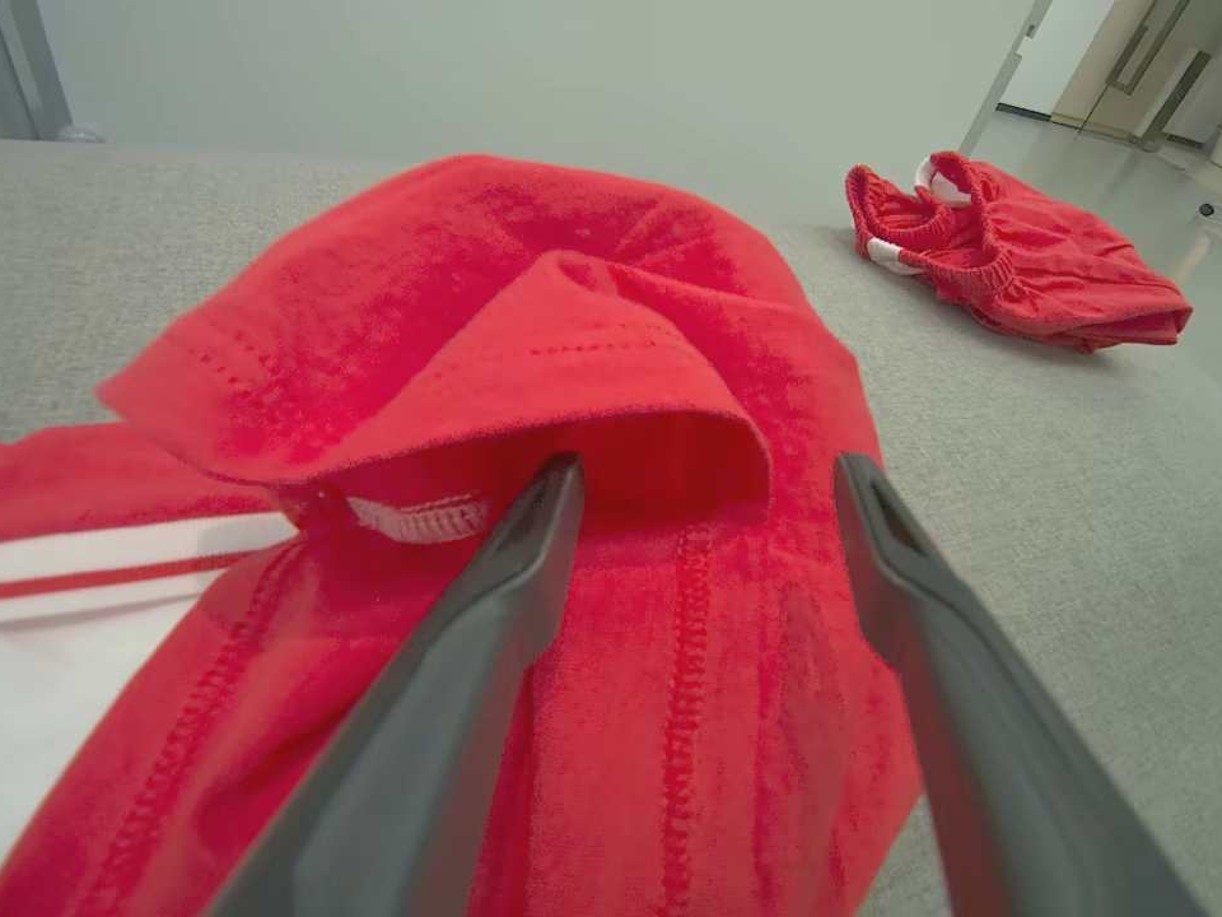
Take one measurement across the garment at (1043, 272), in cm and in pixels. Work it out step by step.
Physical size ≈ 20.2 cm
Endpoints: (846, 178), (1176, 336)
Apparent size = √((1176 − 846)² + (336 − 178)²) = 366 px
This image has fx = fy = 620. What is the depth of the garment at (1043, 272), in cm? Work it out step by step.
Depth = focal length × physical size ÷ apparent size = 620 × 20.2 ÷ 366 = 34.2 cm
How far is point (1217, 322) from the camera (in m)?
1.692
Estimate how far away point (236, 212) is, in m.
0.238
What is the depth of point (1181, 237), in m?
2.254
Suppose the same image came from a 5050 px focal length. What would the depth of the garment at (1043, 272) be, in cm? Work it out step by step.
Depth = focal length × physical size ÷ apparent size = 5050 × 20.2 ÷ 366 = 278.7 cm
